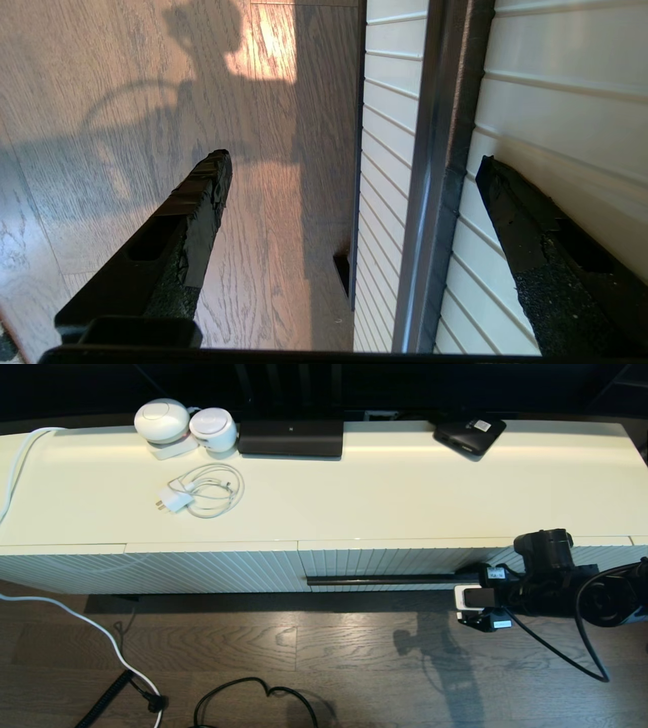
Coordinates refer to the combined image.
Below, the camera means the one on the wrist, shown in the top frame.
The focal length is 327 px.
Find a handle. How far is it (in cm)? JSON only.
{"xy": [441, 152], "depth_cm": 14.2}
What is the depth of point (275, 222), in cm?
44.7
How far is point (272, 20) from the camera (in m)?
0.350
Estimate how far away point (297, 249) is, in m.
0.472
